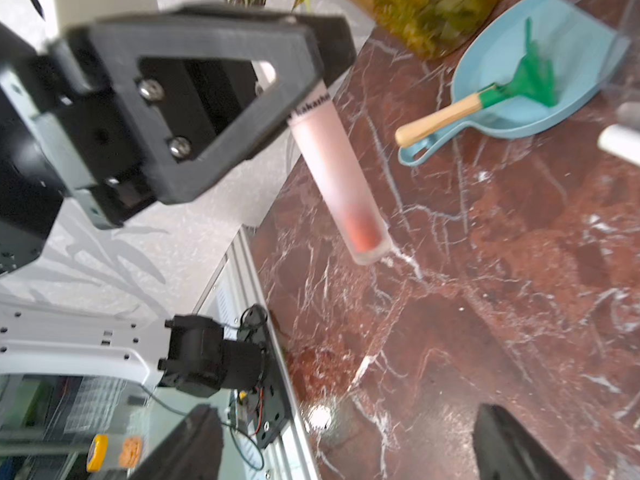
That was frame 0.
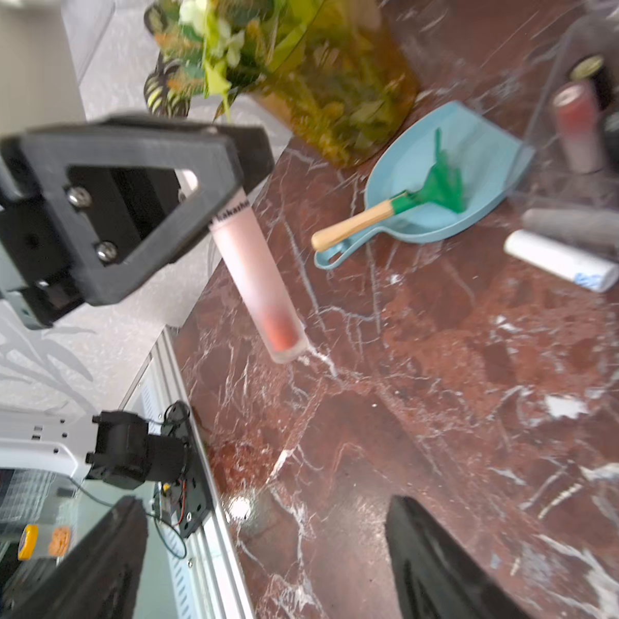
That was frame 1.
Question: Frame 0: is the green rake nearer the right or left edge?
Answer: Right

